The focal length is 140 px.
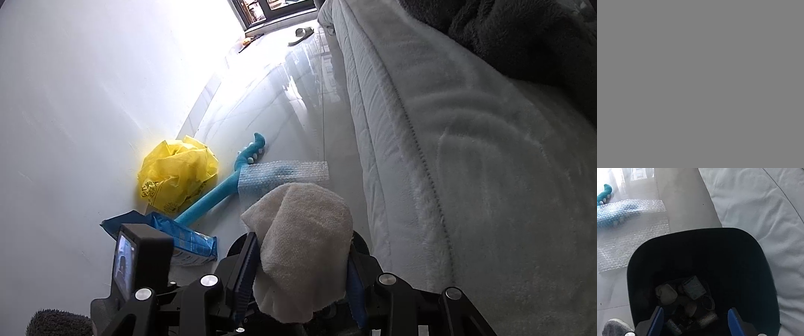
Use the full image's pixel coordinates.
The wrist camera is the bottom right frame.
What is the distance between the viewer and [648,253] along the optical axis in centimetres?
18.6

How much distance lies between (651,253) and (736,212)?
0.195 metres

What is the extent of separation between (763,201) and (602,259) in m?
0.515

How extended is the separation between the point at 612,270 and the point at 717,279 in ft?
1.177

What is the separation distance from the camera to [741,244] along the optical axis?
0.795 ft

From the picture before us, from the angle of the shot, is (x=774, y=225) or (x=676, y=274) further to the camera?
(x=676, y=274)

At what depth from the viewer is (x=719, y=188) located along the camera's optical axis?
32.0 centimetres

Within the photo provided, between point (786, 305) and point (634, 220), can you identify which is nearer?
point (786, 305)

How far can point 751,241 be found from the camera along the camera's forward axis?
0.229 meters

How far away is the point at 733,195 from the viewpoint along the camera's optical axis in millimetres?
277

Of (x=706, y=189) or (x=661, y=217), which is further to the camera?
(x=706, y=189)

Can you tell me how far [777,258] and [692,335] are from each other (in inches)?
13.06

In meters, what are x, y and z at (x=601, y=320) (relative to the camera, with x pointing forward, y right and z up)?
(0.331, -0.341, -0.217)

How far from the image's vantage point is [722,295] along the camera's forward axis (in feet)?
1.267

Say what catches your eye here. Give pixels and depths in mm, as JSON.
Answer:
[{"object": "dark teal trash bin", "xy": [741, 252], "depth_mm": 259}, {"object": "bubble wrap sheet", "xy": [632, 232], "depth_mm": 470}, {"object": "pale cover", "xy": [785, 239], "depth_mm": 180}]

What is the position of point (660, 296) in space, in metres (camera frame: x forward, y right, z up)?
(0.365, -0.115, -0.127)

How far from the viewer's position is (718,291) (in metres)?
0.406

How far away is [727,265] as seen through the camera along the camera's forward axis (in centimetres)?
32.0
